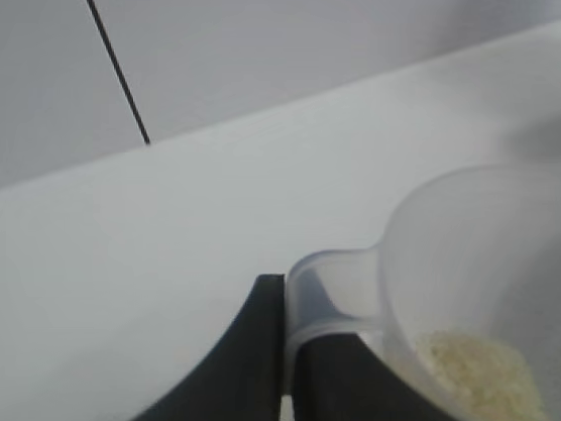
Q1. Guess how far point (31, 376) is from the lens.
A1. 26.0cm.

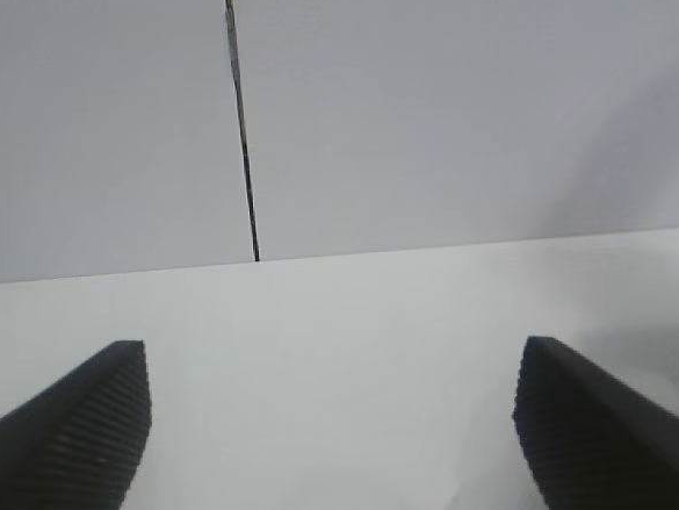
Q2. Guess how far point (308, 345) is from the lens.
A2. 39.8cm.

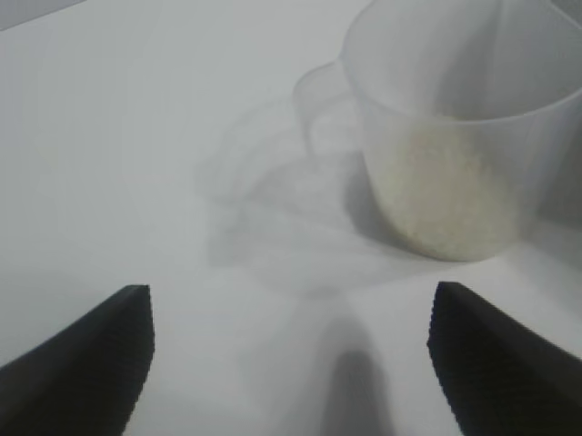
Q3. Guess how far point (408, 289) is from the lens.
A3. 18.1cm.

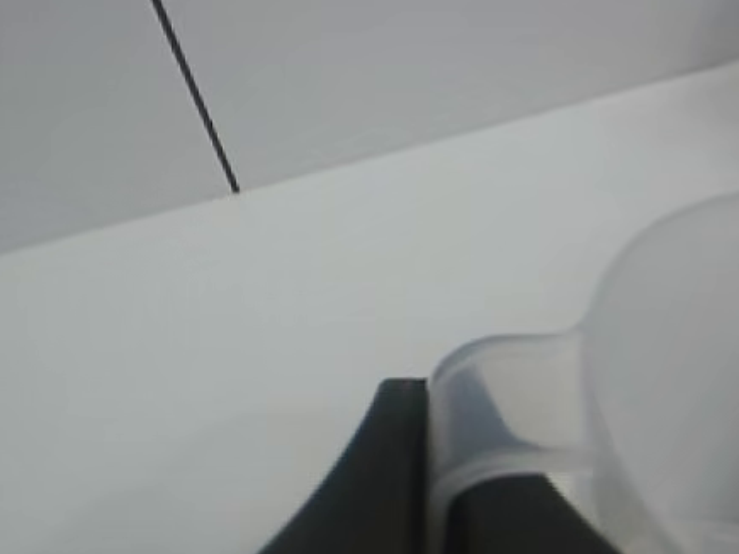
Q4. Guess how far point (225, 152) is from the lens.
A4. 41.7cm.

